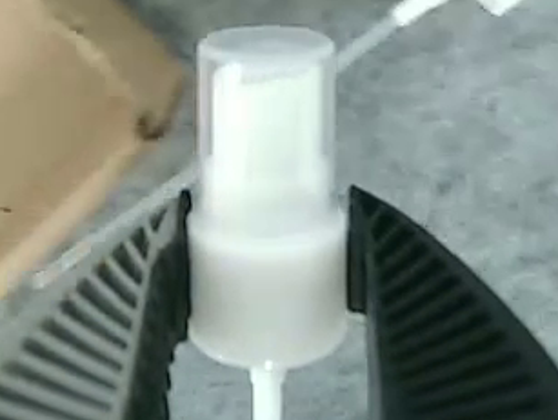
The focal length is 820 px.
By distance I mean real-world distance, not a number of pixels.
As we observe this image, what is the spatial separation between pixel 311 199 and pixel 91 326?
0.04m

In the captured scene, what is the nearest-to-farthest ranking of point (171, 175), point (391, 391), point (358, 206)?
point (391, 391) < point (358, 206) < point (171, 175)

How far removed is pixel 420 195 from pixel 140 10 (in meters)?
0.07

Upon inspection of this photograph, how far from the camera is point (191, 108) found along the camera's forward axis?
17.2 centimetres

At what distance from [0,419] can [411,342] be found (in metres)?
0.05

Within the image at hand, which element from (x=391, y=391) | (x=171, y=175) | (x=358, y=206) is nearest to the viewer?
(x=391, y=391)

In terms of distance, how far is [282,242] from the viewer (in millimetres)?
118

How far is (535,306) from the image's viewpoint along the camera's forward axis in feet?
0.62

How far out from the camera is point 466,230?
0.594 feet

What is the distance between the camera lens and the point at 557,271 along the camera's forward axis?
0.18 meters

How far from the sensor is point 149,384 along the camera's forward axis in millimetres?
102

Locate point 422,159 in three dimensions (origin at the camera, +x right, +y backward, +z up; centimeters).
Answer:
(3.1, -17.5, 1.1)

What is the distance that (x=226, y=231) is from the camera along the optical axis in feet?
0.39

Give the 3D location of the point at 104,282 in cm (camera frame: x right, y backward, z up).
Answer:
(-2.3, -11.2, -1.0)

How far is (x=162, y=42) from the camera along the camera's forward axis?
16.4cm

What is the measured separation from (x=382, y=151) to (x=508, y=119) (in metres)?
0.03

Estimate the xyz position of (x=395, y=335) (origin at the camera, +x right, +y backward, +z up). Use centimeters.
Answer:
(1.4, -10.1, -1.5)

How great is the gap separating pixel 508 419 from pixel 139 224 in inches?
2.42

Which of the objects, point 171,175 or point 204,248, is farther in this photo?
point 171,175

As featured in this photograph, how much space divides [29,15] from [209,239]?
72 mm

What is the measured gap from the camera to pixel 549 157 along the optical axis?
17.3 cm

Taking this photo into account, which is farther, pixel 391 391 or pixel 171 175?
pixel 171 175

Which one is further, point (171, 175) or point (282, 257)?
point (171, 175)
